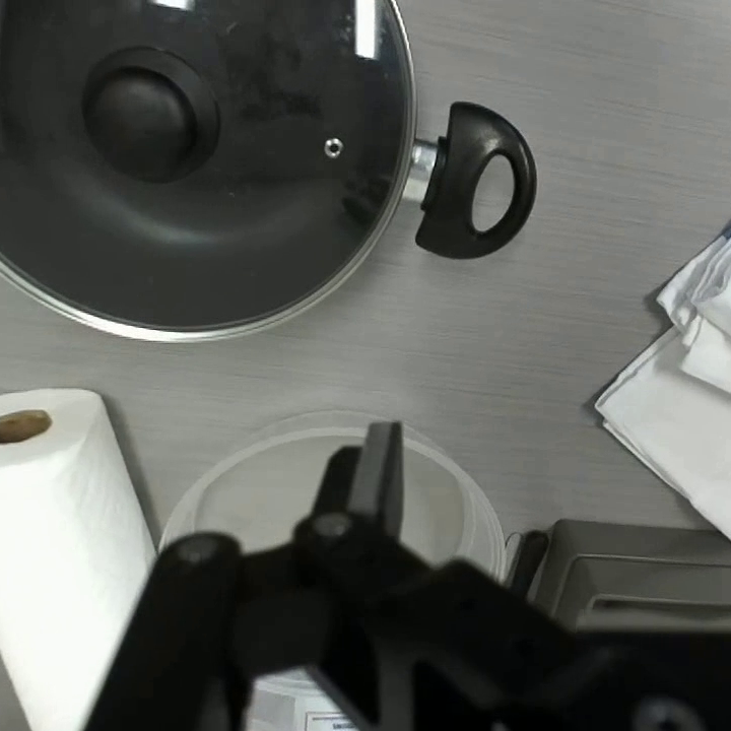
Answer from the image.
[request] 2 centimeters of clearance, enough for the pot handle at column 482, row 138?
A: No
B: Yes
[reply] A
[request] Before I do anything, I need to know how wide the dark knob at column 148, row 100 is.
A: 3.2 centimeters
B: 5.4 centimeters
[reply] B
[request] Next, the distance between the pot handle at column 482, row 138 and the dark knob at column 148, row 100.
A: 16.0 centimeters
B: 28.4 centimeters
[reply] A
